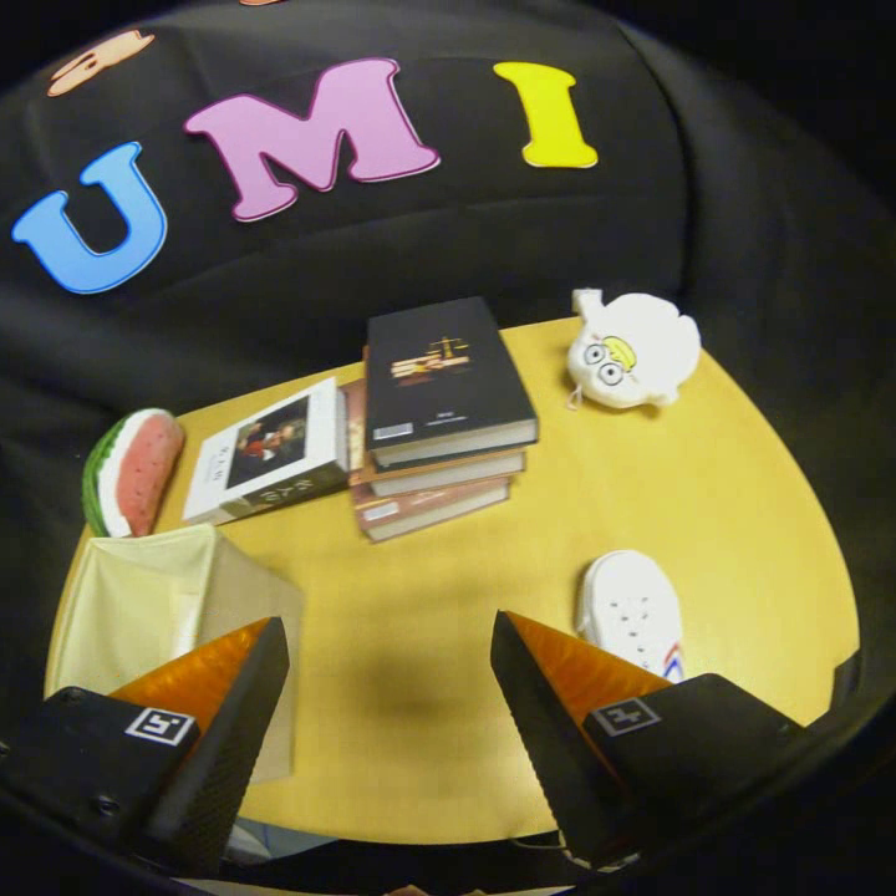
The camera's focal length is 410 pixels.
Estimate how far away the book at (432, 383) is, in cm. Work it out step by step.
Physical span ≈ 16.7 cm
Endpoints: (367, 396), (516, 367)
Span in the image = √((516 − 367)² + (396 − 367)²) = 152 px
Distance = focal length × physical span ÷ span in the image = 410 × 16.7 ÷ 152 = 45.0 cm
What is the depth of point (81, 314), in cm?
63.3
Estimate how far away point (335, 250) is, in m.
0.645
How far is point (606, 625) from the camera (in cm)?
28.1
